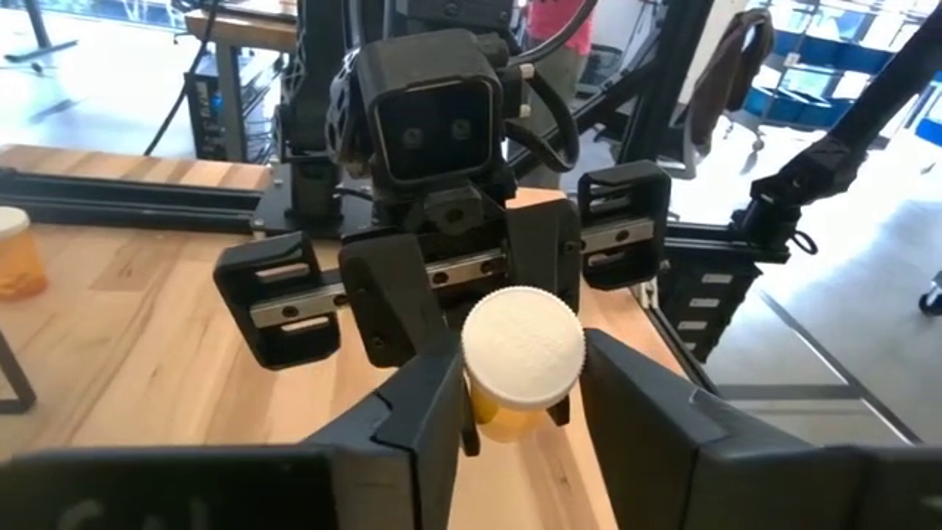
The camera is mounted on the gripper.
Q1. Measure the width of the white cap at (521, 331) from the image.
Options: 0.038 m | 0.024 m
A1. 0.024 m

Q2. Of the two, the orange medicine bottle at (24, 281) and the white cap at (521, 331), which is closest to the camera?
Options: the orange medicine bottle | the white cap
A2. the white cap

